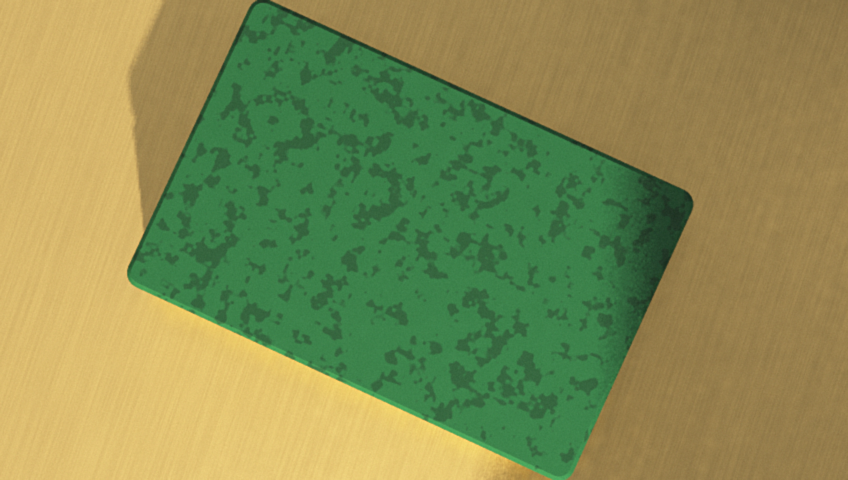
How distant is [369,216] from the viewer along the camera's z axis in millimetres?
369

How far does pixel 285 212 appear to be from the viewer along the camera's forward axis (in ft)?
1.209

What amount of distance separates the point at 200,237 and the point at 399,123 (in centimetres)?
4.8

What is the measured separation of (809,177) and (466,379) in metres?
0.095

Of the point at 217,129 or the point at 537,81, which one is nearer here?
the point at 217,129

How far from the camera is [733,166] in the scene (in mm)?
399

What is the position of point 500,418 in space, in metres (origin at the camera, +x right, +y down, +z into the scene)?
(0.016, 0.037, 0.367)

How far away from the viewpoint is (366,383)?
367 mm

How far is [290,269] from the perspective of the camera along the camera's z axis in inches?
14.49

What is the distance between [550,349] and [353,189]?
0.053 meters

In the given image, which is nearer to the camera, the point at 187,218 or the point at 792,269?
the point at 187,218

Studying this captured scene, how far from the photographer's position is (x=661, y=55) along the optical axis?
0.400 metres

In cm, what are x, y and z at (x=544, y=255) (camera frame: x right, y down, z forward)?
(2.5, 0.3, 36.8)

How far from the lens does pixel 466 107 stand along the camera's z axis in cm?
36.9

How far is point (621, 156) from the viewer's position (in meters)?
0.399

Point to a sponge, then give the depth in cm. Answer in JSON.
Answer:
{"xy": [410, 239], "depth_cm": 36.8}

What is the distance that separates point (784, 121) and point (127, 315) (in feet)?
0.507
